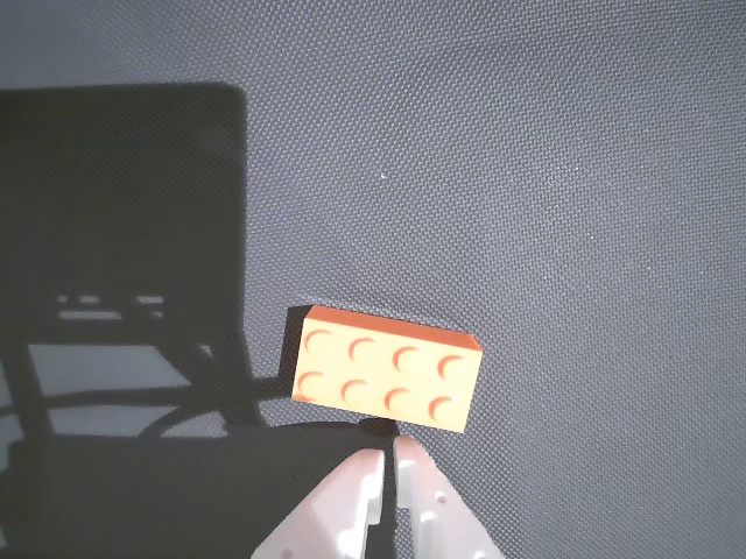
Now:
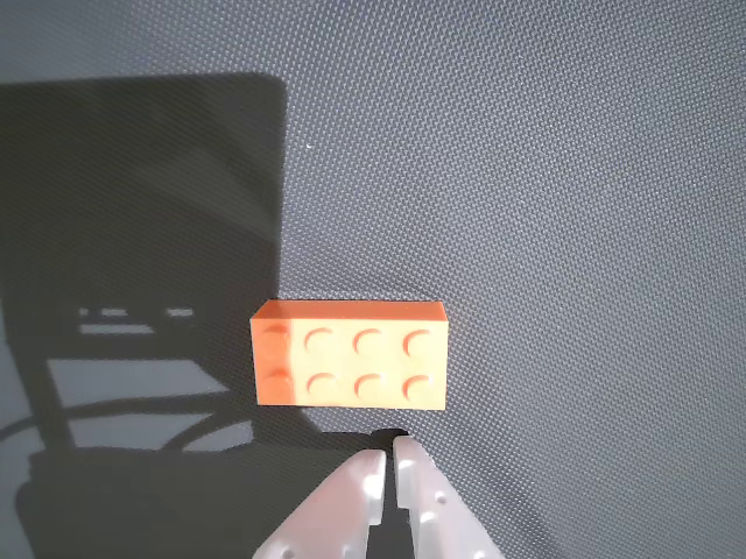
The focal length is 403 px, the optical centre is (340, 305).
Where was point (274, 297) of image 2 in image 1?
[319, 303]
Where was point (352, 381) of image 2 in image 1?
[385, 392]
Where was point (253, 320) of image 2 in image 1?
[306, 321]
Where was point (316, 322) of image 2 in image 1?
[363, 332]
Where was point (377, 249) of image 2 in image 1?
[423, 277]
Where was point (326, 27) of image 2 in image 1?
[420, 81]
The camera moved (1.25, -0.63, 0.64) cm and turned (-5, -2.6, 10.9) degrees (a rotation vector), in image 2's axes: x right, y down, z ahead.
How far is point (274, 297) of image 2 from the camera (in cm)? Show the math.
Same point in image 1: (319, 303)
Lens distortion: small
With the camera's turn undone = (319, 303) rotated by (5, 2.6, -10.9) degrees = (334, 270)
Disparity in x = 334 - 274 = 60 px
Pixels from centre = 334 - 340 = -6 px
Depth = (focal length · move right - pixels from centre · move ahead) / disparity = (403 · 1.25 - (-6) · 0.64) / 60 = (503.75 - (-3.84)) / 60 = 507.59 / 60 = 8.5 cm
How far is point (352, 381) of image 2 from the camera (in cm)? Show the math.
Same point in image 1: (385, 392)
Lens distortion: small
With the camera's turn undone = (385, 392) rotated by (5, 2.6, -10.9) degrees = (415, 345)
Disparity in x = 415 - 352 = 63 px
Pixels from centre = 415 - 340 = 75 px
Depth = (focal length · move right - pixels from centre · move ahead) / disparity = (403 · 1.25 - 75 · 0.64) / 63 = (503.75 - 48) / 63 = 455.75 / 63 = 7.2 cm
